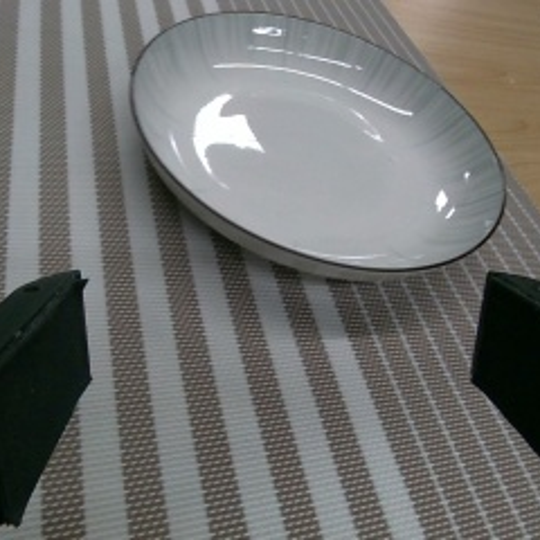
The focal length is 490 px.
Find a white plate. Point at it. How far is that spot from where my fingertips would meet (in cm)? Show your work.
Where the fingertips would meet: at (280, 302), depth: about 11.4 cm
White plate: at (316, 149), depth: about 25.4 cm
Forward = object depth - fingertip depth = 25.4 - 11.4 = 14.0 cm
Right of the fingertips: about 3.1 cm
Down from the fingertips: about -7.0 cm
Distance = sqrt(forward^2 + right^2 + down^2) = sqrt(14.0^2 + 3.1^2 + (-7.0)^2) = 16.0 cm
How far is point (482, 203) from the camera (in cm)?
22.5
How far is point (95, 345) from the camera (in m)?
0.167
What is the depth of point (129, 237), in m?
0.198
